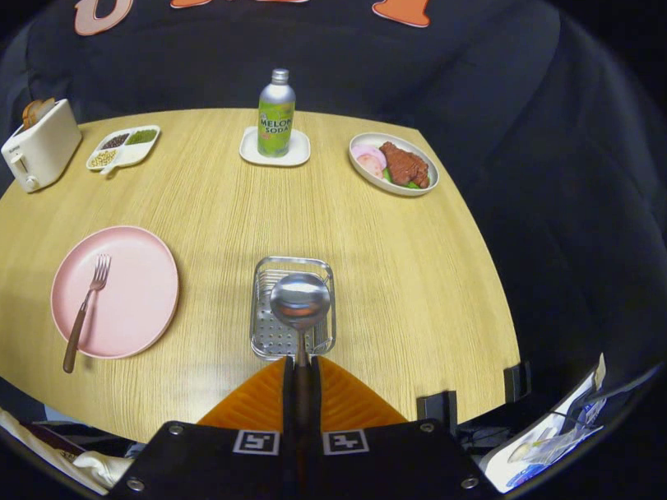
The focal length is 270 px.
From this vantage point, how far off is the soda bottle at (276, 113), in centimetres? Relative to the camera, the soda bottle at (276, 113) sits at a depth of 39.2 cm.
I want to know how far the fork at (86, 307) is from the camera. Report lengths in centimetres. The fork at (86, 307) is at a depth of 23.9 cm.
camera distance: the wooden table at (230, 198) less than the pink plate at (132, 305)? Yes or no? no
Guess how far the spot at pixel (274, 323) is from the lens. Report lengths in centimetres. Seen from the camera, the spot at pixel (274, 323) lies at a depth of 29.2 cm.
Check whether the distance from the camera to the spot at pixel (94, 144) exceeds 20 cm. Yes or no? yes
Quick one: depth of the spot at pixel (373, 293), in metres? Along the camera's viewing axis, the spot at pixel (373, 293) is 0.371 m out.
